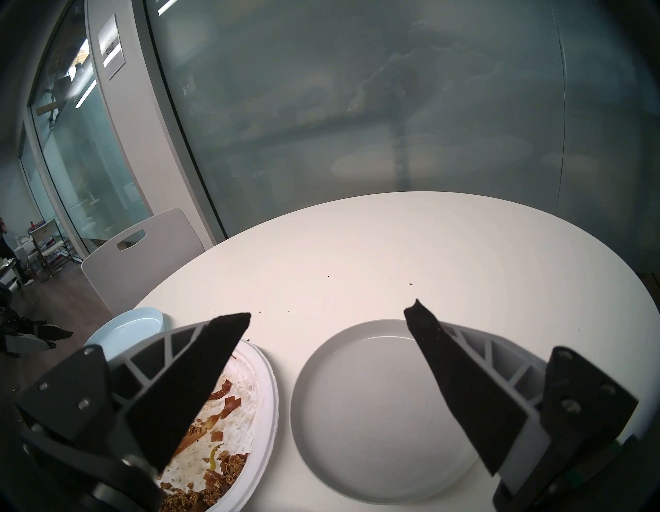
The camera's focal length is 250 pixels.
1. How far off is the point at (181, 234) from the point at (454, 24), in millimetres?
Around 1172 mm.
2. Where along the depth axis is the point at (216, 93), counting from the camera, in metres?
Around 0.869 m.
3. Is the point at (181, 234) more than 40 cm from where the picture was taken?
Yes.
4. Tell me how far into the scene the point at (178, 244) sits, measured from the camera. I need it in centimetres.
Around 100.4 cm.
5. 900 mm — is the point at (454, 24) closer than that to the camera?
Yes.
